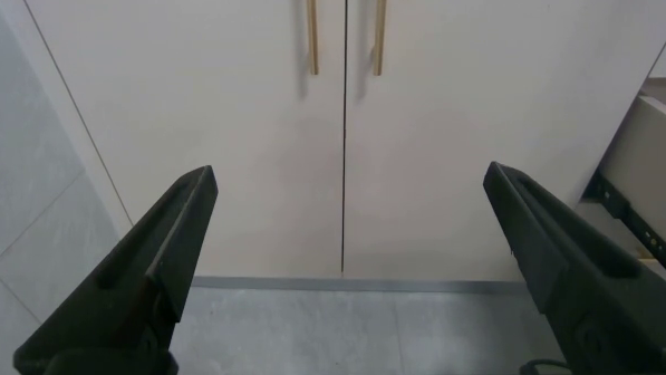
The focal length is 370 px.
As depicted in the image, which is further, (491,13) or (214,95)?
(214,95)

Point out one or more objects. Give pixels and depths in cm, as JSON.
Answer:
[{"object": "cabinet doors", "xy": [473, 154], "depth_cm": 52.6}]

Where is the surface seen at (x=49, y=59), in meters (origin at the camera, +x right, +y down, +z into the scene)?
(-0.346, -0.156, 0.438)

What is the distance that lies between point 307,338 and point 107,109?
53.5cm

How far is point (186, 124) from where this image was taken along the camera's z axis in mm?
496

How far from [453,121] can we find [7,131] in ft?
1.790

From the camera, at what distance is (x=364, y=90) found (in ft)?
1.531

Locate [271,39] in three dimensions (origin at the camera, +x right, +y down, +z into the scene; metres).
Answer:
(-0.072, -0.171, 0.425)

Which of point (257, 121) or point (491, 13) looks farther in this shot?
point (257, 121)

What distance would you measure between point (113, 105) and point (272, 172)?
0.229 m

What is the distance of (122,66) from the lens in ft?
1.457

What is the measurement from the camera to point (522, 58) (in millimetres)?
438

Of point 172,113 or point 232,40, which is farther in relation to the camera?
point 172,113

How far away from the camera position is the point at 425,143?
1.696ft

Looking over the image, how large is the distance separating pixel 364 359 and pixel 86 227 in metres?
0.536

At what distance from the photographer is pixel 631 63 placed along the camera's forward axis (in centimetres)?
44.0

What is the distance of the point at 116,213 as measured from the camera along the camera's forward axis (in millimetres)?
603

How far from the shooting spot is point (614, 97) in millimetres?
468
